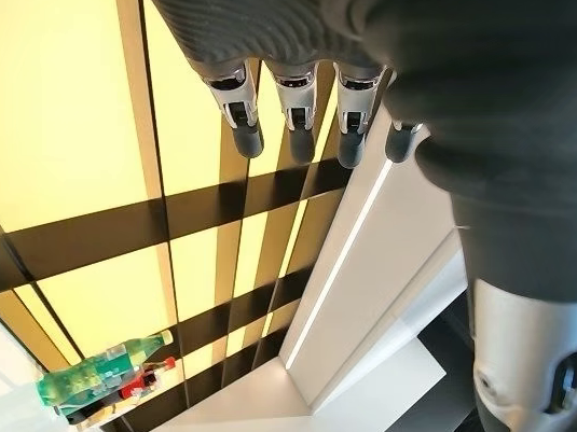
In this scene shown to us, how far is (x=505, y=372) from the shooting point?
6.5cm

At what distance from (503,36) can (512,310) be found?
4.6cm

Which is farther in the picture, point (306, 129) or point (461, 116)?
point (306, 129)

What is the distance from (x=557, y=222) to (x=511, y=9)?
31 millimetres

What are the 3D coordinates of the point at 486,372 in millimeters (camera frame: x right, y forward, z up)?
(41, 67, -32)

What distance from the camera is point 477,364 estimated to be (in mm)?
69

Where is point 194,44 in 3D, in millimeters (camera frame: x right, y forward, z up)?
(-25, 94, 46)

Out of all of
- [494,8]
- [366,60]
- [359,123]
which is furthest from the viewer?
[359,123]

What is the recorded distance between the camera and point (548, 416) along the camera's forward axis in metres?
0.07

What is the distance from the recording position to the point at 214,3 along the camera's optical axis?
3.12 inches

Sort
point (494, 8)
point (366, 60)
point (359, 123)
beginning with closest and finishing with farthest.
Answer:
point (494, 8) → point (366, 60) → point (359, 123)

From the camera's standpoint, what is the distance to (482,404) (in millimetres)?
79

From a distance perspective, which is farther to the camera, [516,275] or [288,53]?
[288,53]

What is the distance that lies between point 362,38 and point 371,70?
0.04m

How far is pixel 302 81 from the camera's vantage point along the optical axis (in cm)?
12.9

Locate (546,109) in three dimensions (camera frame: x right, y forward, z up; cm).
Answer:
(3.6, 4.5, 1.5)

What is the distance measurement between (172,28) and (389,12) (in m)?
0.06

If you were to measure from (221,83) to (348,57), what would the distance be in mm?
45

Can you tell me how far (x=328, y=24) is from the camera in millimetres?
72

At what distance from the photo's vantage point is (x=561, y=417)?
7.3 centimetres

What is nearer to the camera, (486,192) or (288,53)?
(486,192)

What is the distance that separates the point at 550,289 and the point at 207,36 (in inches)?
3.68

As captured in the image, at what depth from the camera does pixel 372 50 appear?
0.209ft
